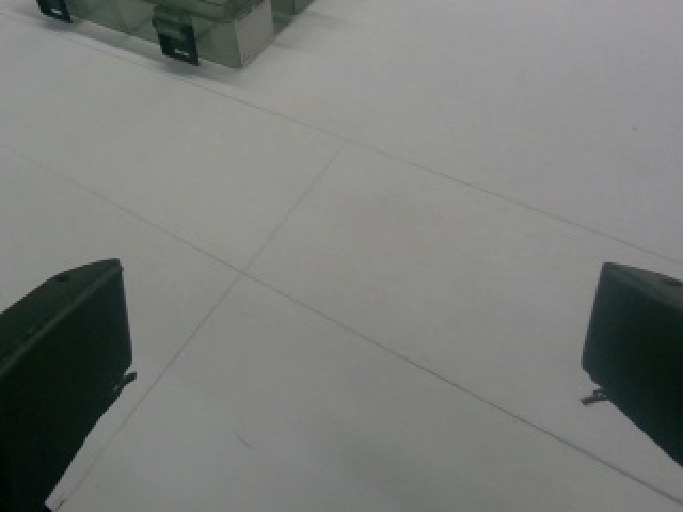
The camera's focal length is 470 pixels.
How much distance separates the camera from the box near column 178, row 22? 0.259m
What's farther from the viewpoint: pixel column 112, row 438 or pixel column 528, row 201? pixel column 528, row 201
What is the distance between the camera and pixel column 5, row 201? 0.227m
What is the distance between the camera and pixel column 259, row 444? 0.163m
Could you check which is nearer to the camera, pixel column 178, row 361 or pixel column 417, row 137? pixel column 178, row 361
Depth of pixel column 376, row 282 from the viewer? 0.199m
